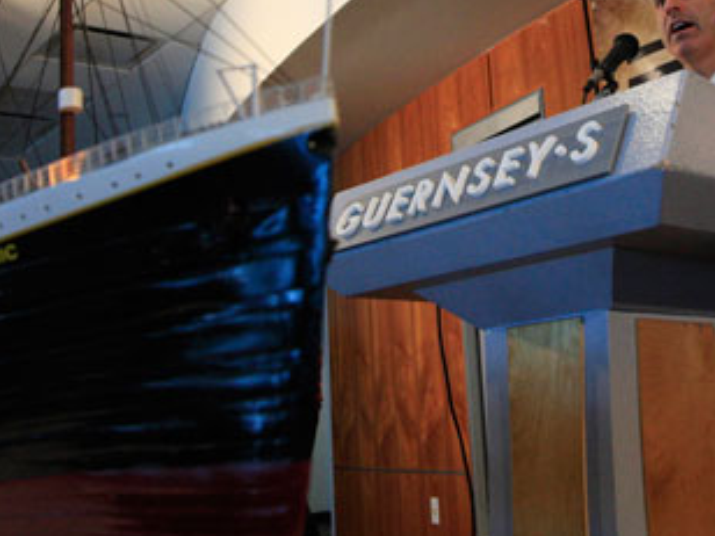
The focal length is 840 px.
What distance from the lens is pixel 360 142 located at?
4.74m

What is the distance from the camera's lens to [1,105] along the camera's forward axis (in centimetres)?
551

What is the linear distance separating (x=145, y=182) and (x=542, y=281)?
0.44 meters

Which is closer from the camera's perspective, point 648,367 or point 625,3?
point 648,367

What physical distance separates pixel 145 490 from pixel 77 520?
71 millimetres

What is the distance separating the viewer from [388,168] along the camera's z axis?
4.31 metres

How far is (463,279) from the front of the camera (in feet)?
3.16

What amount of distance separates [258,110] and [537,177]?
30cm

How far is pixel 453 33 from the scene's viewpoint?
3539 mm

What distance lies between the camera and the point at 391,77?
13.0 feet

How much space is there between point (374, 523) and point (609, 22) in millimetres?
2575

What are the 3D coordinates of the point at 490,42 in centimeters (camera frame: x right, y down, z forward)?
(57, -97, 362)

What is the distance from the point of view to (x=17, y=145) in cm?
663

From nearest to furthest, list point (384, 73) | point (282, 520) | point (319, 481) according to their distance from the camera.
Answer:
point (282, 520) < point (384, 73) < point (319, 481)

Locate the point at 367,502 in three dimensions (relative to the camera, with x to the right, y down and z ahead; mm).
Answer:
(44, 1161, 4301)

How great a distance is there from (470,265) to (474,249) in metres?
0.02

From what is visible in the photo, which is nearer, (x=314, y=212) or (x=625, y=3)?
(x=314, y=212)

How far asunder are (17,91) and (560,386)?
546cm

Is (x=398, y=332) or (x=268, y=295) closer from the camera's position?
(x=268, y=295)

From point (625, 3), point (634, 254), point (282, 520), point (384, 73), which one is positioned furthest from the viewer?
point (384, 73)

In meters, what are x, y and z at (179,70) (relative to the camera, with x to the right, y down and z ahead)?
(-1.15, -1.27, 5.28)

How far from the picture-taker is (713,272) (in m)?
0.90

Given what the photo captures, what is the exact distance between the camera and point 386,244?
967mm
